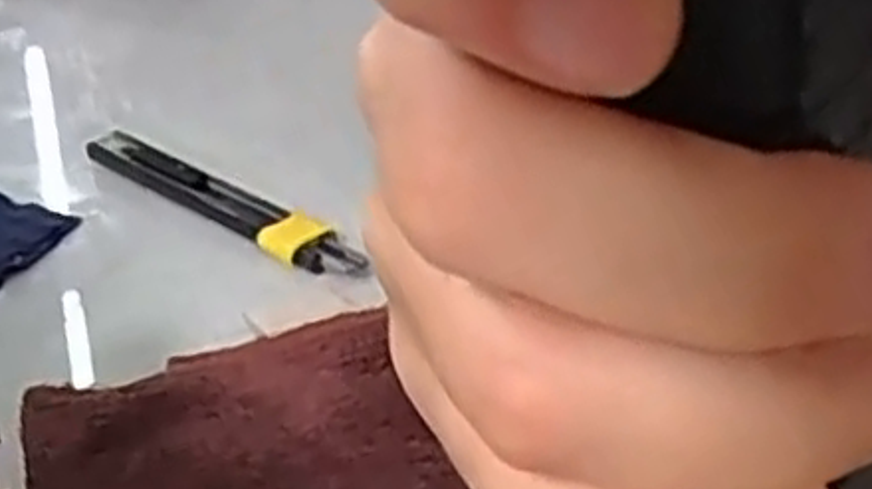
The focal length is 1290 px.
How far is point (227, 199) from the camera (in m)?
0.429
